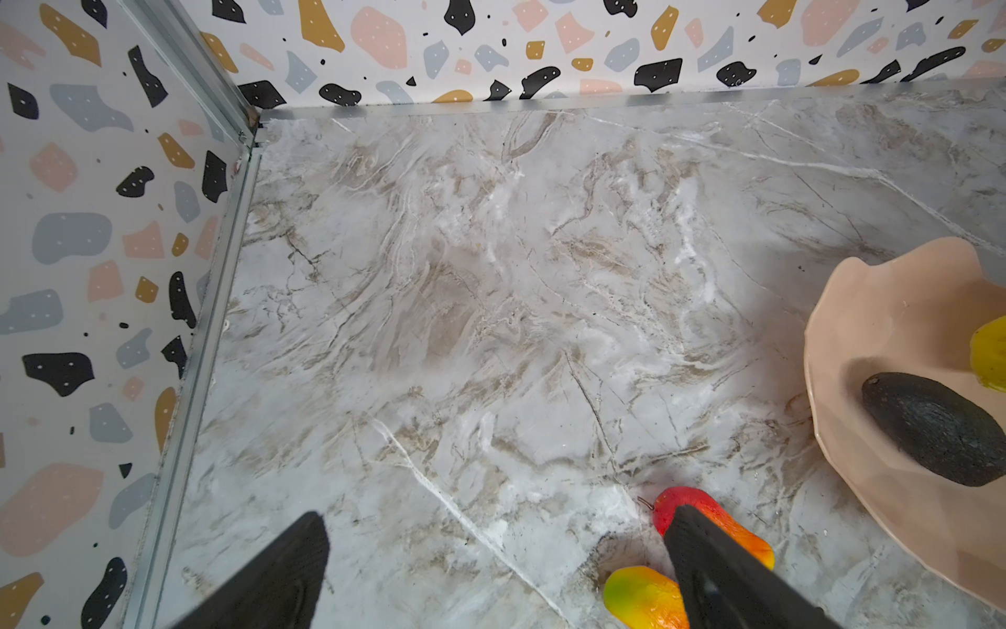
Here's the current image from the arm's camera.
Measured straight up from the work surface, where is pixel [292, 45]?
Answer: 2.1 inches
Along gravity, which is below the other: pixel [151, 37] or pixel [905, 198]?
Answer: pixel [905, 198]
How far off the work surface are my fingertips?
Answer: 8.2 inches
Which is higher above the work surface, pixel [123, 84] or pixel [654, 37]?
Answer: pixel [123, 84]
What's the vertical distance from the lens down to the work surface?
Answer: 12.3 inches
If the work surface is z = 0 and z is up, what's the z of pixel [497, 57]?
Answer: 1.2 inches
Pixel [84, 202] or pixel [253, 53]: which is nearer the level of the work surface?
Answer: pixel [253, 53]
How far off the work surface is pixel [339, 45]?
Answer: 2.0 inches
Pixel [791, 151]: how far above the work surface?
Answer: 0.0 inches
